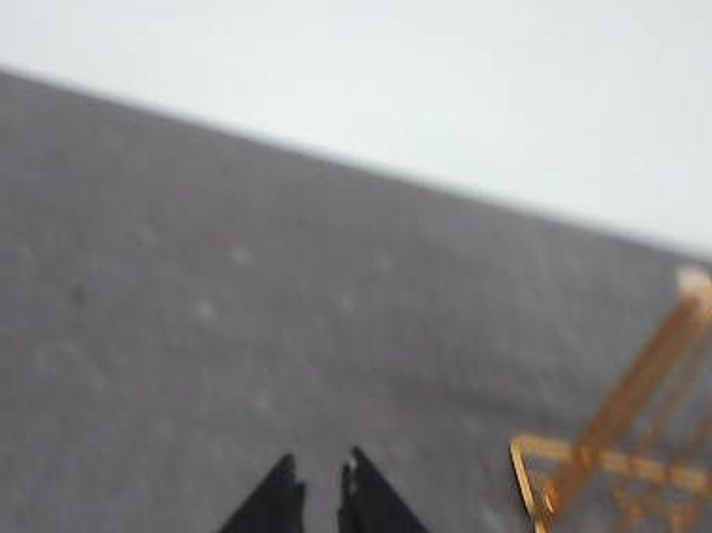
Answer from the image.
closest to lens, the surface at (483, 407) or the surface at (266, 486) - the surface at (266, 486)
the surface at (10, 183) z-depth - 57.5 cm
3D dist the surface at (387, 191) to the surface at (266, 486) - 64.2 cm
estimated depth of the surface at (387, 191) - 74.8 cm
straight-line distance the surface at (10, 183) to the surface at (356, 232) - 25.6 cm
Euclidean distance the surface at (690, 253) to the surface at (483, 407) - 39.6 cm
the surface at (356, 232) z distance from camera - 67.1 cm
